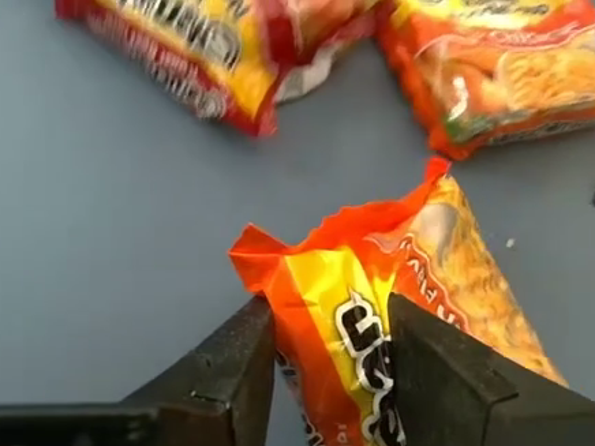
Q1. Estimate the distance between the camera and the orange chicken pkt at pixel (374,355).
Options: 2 inches | 4 inches
A1. 4 inches

Q2. How far off is point (148,379) from whoever took this picture?
Options: 44 inches | 12 inches | 23 inches | 6 inches
A2. 6 inches

Q3. Please identify which of point (231,47) and point (18,347) is nearest the camera.
Options: point (231,47) | point (18,347)
A3. point (18,347)

